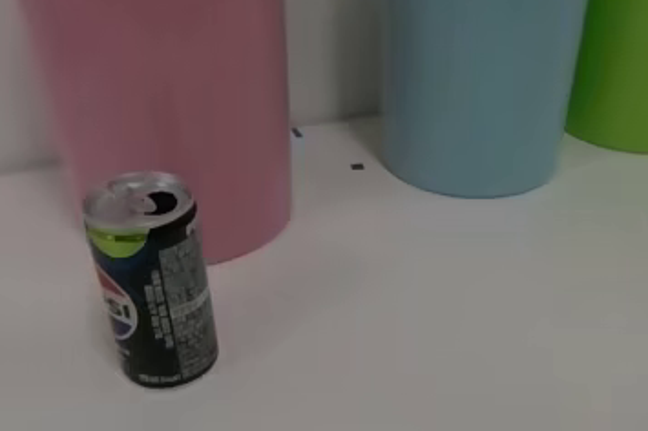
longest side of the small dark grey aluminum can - 11.1 centimetres.
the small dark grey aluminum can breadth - 5.0 centimetres.
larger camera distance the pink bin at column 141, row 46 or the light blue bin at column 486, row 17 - The light blue bin.
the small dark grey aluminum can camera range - 34.0 centimetres.
